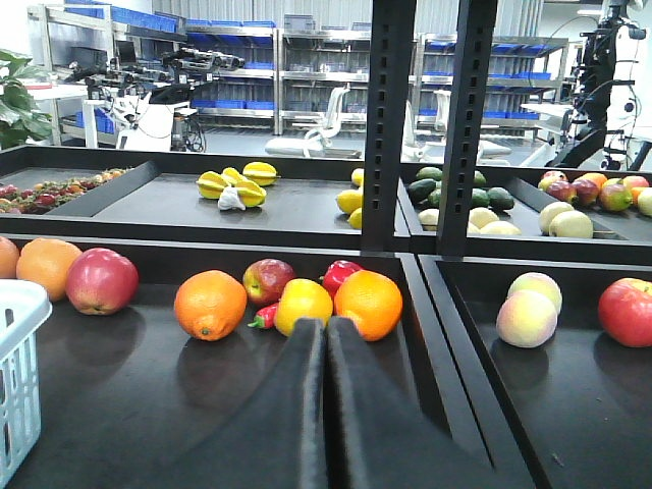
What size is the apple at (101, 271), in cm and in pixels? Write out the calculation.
Actual span ≈ 9.4 cm
Edge pixels: (101, 248), (101, 314)
Span in the image = 314 - 248 = 66 px
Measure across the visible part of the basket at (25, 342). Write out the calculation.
Actual span ≈ 15.8 cm
Edge pixels: (25, 281), (25, 455)
Span in the image = 455 - 281 = 174 px
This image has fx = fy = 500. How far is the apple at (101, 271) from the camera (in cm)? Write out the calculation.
Depth = focal length · actual span / span in the image = 500 · 9.4 / 66 = 71.2 cm
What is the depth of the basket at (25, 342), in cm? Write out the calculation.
Depth = focal length · actual span / span in the image = 500 · 15.8 / 174 = 45.4 cm
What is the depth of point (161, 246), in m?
0.825
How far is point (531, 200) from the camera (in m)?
1.405
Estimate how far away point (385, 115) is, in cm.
77.1
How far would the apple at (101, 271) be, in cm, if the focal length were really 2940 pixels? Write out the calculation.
Depth = focal length · actual span / span in the image = 2940 · 9.4 / 66 = 418.7 cm
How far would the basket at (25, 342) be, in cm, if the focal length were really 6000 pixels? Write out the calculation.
Depth = focal length · actual span / span in the image = 6000 · 15.8 / 174 = 544.8 cm
